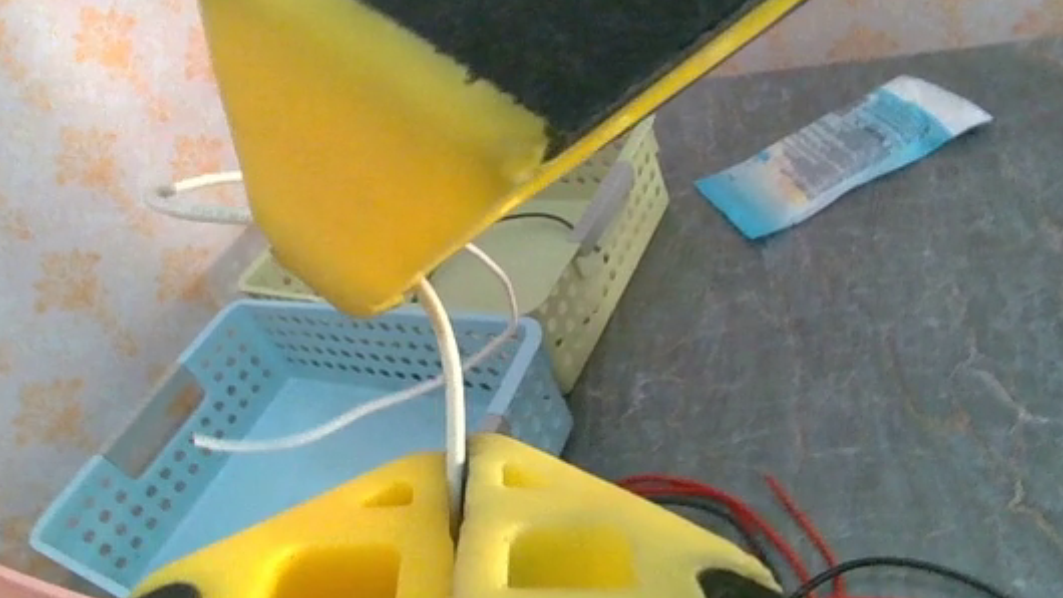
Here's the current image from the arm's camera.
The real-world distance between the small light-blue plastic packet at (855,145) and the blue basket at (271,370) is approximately 462 mm.
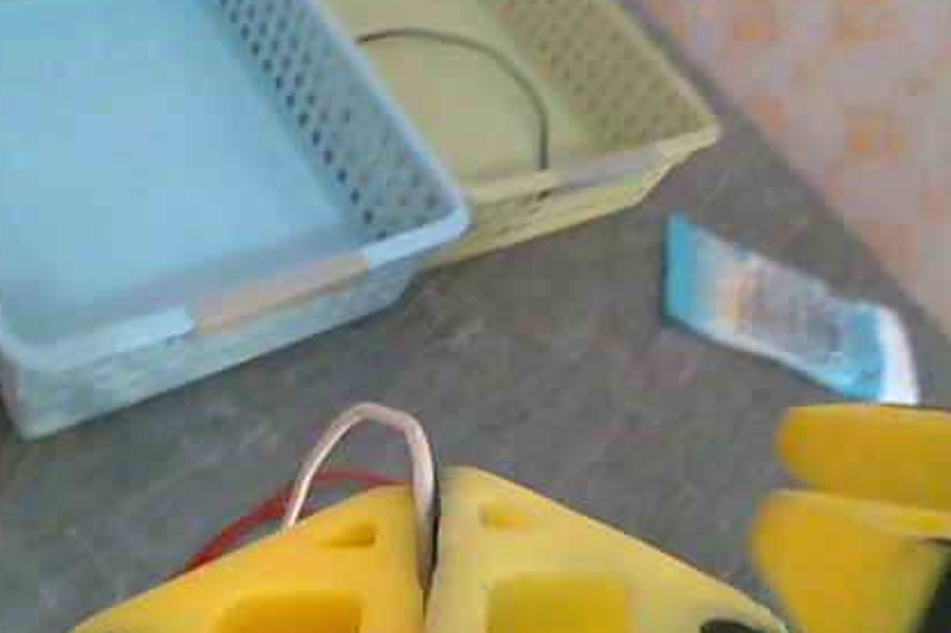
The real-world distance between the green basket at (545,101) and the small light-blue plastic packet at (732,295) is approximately 182 mm.
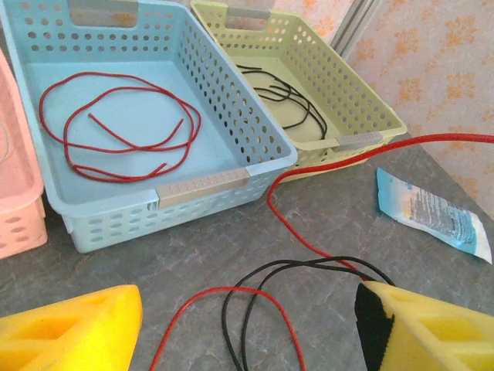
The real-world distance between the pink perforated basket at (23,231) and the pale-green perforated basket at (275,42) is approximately 488 mm.
